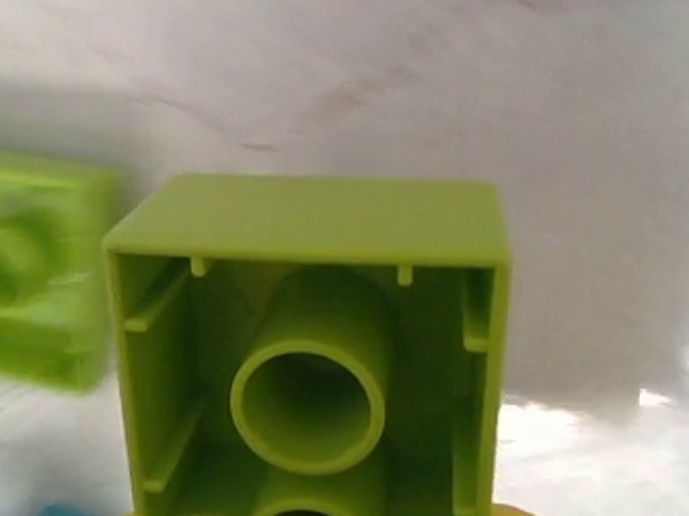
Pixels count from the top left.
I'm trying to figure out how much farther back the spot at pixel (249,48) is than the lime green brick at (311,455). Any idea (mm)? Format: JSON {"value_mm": 31}
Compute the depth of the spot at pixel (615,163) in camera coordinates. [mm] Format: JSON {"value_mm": 103}
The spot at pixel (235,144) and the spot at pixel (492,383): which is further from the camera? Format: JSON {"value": "spot at pixel (235,144)"}
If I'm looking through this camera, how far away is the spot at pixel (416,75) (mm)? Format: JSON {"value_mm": 104}
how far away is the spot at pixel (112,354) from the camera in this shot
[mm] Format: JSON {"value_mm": 125}
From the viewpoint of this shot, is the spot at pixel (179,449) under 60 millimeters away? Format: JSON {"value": false}
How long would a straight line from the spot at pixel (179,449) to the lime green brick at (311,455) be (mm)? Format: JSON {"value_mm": 13}
